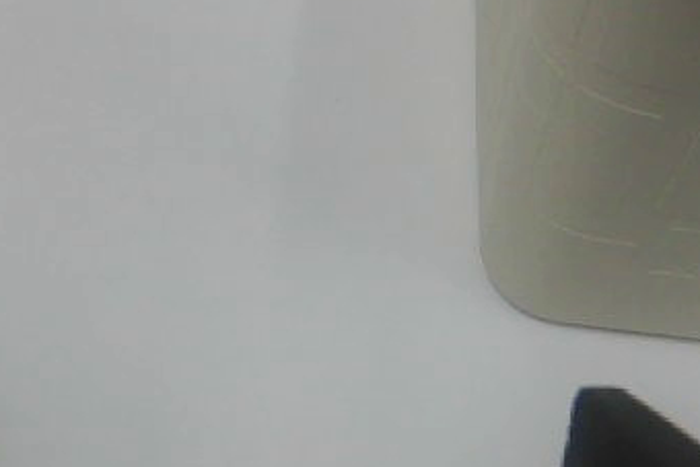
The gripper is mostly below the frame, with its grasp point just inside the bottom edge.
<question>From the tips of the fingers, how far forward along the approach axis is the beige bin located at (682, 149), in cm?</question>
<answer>19.8 cm</answer>
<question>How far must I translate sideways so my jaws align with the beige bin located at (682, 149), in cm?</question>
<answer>13.1 cm to the right</answer>
